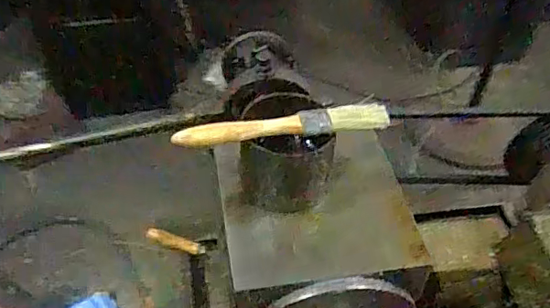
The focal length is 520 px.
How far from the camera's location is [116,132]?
2.080 ft

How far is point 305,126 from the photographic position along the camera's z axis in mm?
398

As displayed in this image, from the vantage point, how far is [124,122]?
0.62 m

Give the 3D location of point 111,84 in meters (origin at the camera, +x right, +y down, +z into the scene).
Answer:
(-0.179, -0.075, 0.572)

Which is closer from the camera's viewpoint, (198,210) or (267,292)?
(267,292)

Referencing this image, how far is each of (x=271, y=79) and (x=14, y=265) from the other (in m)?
0.46

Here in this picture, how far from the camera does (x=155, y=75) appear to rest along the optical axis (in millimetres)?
568

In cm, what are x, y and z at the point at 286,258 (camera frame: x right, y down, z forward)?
(1.0, 9.0, 44.4)

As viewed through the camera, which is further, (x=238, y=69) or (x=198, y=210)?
(x=198, y=210)

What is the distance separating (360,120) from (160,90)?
27.2 centimetres

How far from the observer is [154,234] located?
0.76 m

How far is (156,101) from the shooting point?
1.987 ft

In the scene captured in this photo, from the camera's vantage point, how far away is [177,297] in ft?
2.51

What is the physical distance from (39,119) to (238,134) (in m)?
0.33

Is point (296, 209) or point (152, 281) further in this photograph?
point (152, 281)

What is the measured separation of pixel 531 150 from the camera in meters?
0.68

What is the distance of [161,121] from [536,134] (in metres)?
0.47

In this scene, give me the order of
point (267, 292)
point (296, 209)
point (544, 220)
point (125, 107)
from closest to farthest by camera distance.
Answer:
point (267, 292), point (296, 209), point (544, 220), point (125, 107)

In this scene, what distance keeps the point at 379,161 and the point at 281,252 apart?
12.1 centimetres

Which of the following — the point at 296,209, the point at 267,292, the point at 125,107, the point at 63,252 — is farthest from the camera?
the point at 63,252

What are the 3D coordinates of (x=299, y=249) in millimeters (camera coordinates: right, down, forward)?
(21, 82, 441)

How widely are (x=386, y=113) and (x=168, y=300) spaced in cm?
49.7

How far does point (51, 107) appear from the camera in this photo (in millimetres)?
595
